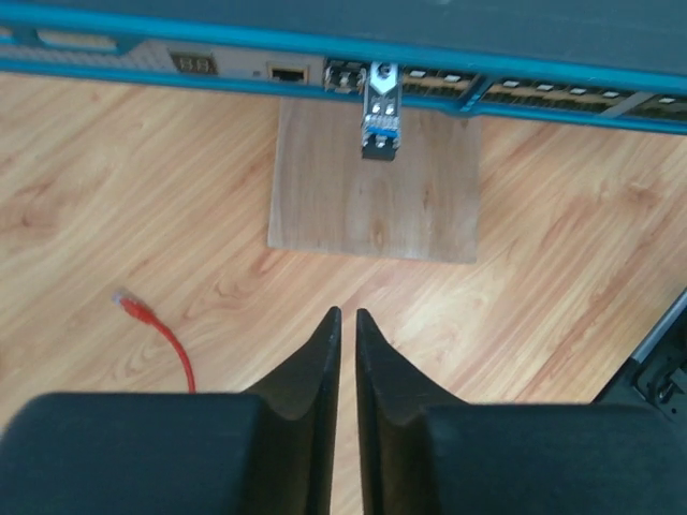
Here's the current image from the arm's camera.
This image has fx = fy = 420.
**Q: distance between the surface at (x=256, y=153) and the surface at (x=209, y=127)? (Unit: centimetres)**
about 5.6 cm

**Find the real distance, not the image one, between the surface at (x=619, y=62) and the surface at (x=488, y=167). (Unit: centimetres)**
about 33.2 cm

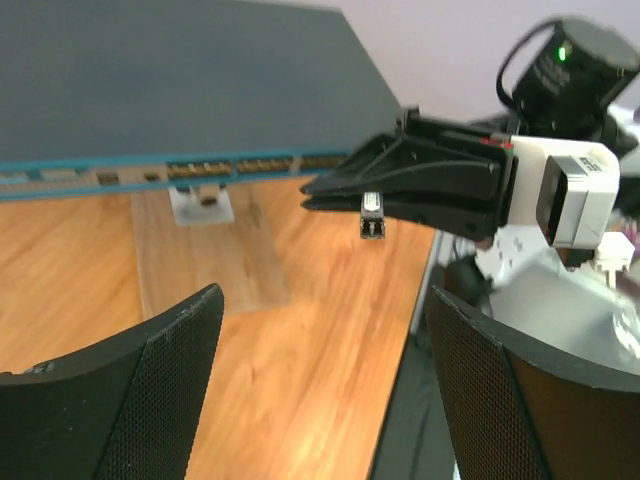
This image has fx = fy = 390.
**Q: distance between the surface at (x=473, y=184) and the surface at (x=170, y=212)? (Unit: centimetres)**
about 55.4 cm

**Find the real distance, not the image one, between the surface at (x=477, y=420) and the surface at (x=201, y=164). (Unit: centimetres)**
about 33.5 cm

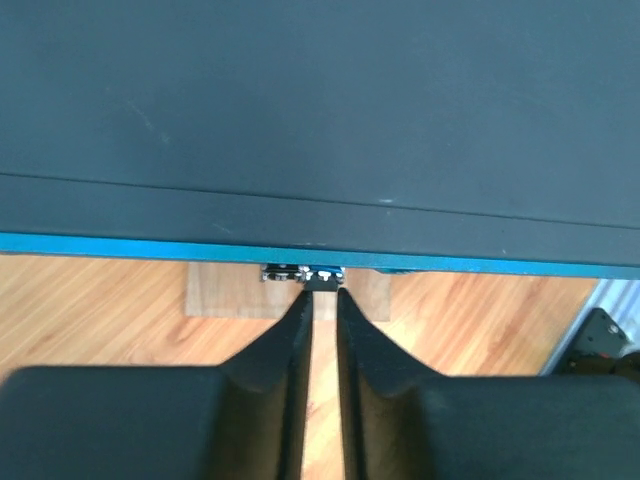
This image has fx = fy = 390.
**Q: distance between the surface at (x=238, y=53) and the surface at (x=141, y=175)? (Unit: centimetres)**
about 4.8 cm

**Find the real distance, not the image one, between the surface at (x=587, y=138) and the surface at (x=25, y=117). (Unit: centimetres)**
about 19.4 cm

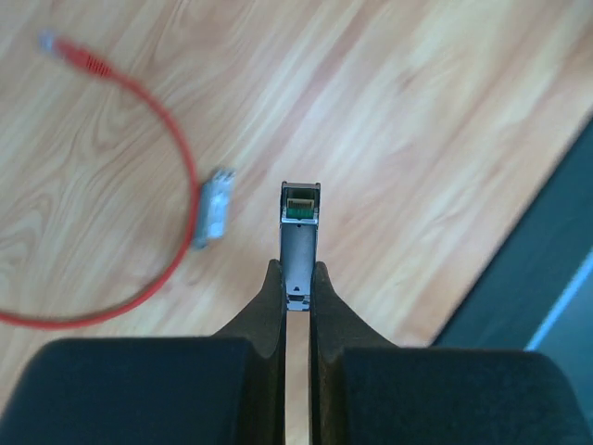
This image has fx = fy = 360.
**Q: distance between the surface at (x=376, y=120) and the surface at (x=524, y=324)? (Unit: centimetres)**
about 31.2 cm

**Find the real distance, not the image one, between the surface at (x=568, y=23) and the surface at (x=234, y=148). (Unit: centimetres)**
about 35.9 cm

